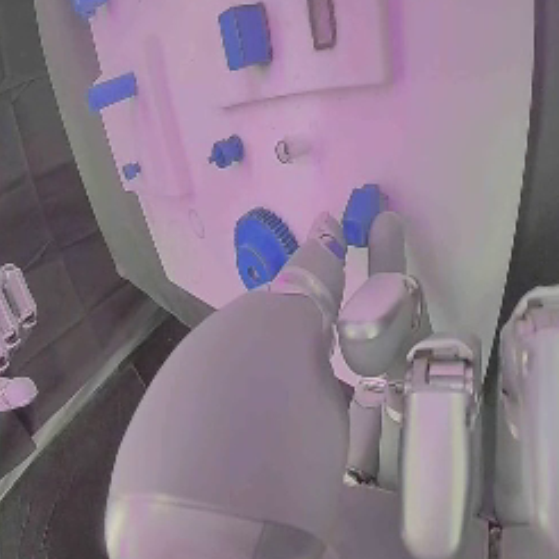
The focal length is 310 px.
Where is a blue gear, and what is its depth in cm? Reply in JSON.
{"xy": [264, 244], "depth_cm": 18.4}
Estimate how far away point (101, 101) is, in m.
0.172
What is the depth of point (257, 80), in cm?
13.5
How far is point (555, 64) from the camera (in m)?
0.071
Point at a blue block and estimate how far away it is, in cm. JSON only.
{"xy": [246, 39], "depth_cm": 11.0}
